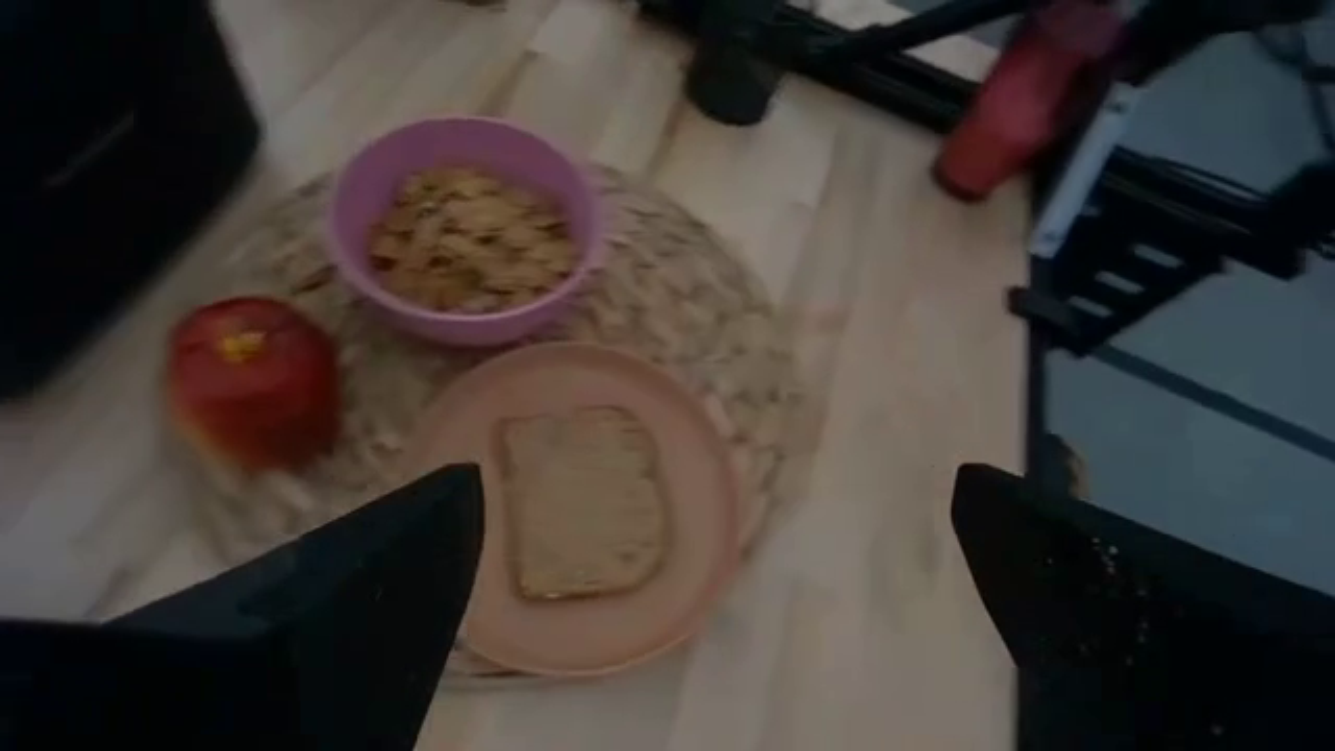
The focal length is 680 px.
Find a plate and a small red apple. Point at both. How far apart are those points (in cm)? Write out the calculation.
Plate: pixel (572, 637), depth ≈ 34.2 cm
Small red apple: pixel (253, 357), depth ≈ 30.1 cm
Difference in the image plane ≈ 19.7 cm
Depth difference = 34.2 - 30.1 = 4.1 cm
Distance = sqrt(difference in the image plane^2 + depth difference^2) = sqrt(19.7^2 + 4.1^2) = 20.1 cm
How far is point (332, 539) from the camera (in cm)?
7.6
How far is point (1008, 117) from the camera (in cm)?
55.4
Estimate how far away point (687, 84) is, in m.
0.595
